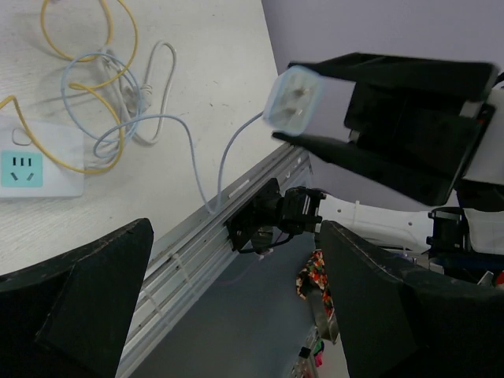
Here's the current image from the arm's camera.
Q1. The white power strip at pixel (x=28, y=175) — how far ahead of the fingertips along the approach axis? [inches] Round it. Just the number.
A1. 5

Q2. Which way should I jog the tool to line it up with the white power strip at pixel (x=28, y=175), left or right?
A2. left

